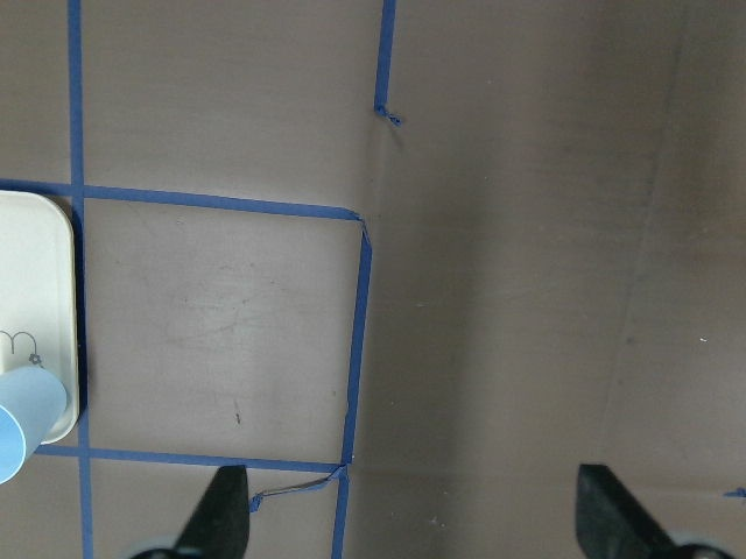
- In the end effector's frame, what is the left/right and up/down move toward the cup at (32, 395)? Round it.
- left by 29 cm and down by 6 cm
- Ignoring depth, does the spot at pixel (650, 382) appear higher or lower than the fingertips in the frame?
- higher
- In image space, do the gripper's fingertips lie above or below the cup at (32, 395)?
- below
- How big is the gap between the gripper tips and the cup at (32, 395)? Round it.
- approx. 39 cm
